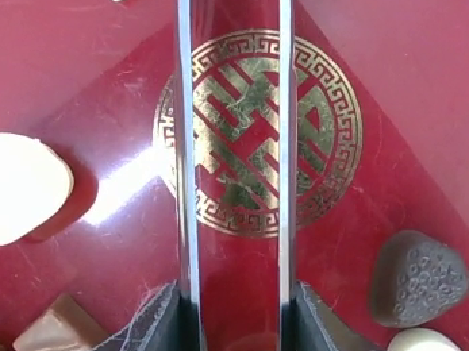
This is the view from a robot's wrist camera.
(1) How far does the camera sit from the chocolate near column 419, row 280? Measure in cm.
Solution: Approximately 16.5 centimeters.
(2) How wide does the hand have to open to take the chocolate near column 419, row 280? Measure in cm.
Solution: Around 3.0 centimeters across.
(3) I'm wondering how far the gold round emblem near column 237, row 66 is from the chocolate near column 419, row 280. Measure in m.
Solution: It's about 0.092 meters.
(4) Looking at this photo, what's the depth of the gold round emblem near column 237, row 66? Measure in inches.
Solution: That's 7.0 inches.
